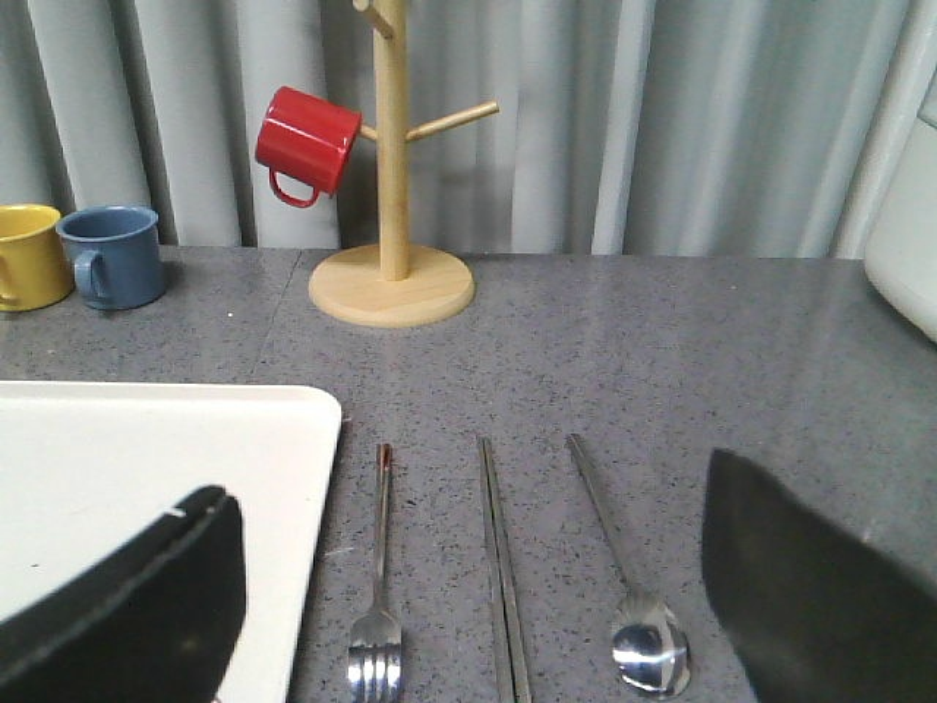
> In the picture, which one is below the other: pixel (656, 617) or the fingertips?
Pixel (656, 617)
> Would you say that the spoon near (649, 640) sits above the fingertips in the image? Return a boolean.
False
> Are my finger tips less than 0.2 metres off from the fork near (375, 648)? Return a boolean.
False
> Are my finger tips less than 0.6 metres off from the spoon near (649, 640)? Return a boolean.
True
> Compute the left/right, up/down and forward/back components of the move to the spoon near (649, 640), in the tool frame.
0.085 metres to the right, 0.189 metres down, 0.178 metres forward
